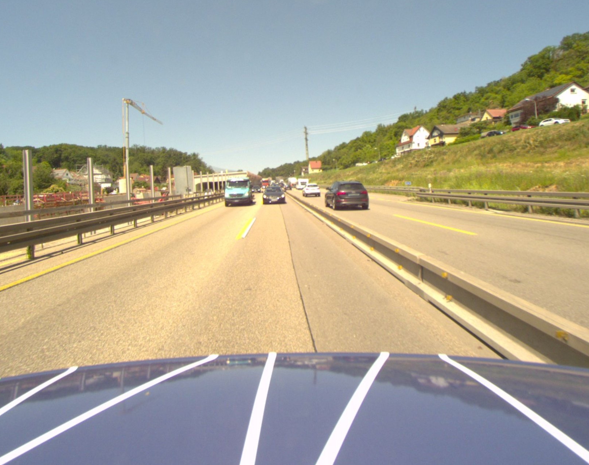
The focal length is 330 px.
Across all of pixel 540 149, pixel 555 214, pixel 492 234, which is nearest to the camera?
pixel 492 234

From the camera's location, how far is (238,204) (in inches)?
1112

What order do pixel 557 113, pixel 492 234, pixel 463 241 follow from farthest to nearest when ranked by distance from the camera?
1. pixel 557 113
2. pixel 492 234
3. pixel 463 241

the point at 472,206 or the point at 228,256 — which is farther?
the point at 472,206

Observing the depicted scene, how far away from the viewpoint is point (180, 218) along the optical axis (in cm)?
1788

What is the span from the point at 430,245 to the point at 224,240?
582 centimetres

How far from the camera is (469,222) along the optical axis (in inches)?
508

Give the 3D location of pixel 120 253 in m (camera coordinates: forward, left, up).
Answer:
(8.68, 4.67, -0.56)

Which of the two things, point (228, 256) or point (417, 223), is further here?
point (417, 223)

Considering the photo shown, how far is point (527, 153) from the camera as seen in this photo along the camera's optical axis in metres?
49.4

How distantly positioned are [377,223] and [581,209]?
626cm

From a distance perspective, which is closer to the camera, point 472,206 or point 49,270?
point 49,270

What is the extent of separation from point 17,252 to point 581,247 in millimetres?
12437

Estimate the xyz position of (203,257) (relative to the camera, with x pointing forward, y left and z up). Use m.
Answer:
(7.83, 2.18, -0.57)

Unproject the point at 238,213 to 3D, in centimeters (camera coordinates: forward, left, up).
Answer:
(1955, 343, 118)

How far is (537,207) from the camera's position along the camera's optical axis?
12950mm

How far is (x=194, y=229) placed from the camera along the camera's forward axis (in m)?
13.0

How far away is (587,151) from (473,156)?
22.9m

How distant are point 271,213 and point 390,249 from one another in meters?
13.1

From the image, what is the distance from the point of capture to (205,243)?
985 cm

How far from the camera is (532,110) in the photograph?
70.8 m

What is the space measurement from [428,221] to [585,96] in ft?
286

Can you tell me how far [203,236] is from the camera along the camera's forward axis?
36.7 feet
